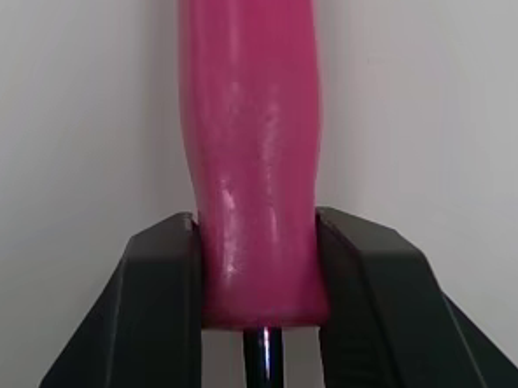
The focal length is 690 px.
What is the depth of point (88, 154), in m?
0.112
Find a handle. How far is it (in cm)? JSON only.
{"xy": [244, 98], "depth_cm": 9.5}
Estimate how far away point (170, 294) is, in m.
0.071
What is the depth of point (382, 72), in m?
0.117
